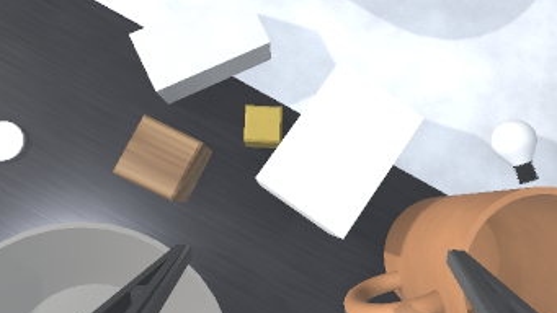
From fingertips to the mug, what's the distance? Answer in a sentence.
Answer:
Distance from the claw tips to the mug is estimated at 6.4 inches.
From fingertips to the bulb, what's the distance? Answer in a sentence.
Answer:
Distance from the claw tips to the bulb is estimated at 6.9 inches.
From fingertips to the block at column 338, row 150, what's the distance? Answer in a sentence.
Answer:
Distance from the claw tips to the block at column 338, row 150 is estimated at 3.6 inches.
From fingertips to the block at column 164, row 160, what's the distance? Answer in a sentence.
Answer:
Distance from the claw tips to the block at column 164, row 160 is estimated at 4.9 inches.
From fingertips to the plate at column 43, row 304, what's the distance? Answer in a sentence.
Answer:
Distance from the claw tips to the plate at column 43, row 304 is estimated at 7.7 inches.
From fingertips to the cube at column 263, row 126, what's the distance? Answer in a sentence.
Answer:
Distance from the claw tips to the cube at column 263, row 126 is estimated at 4.9 inches.
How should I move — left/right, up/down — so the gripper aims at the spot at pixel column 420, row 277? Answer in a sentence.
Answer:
You point straight at the spot at pixel column 420, row 277 after moving 1.9 inches to the right and 1.8 inches down.
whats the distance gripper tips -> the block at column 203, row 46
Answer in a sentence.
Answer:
Measured from the fingertips, the block at column 203, row 46 is 6.3 inches away.
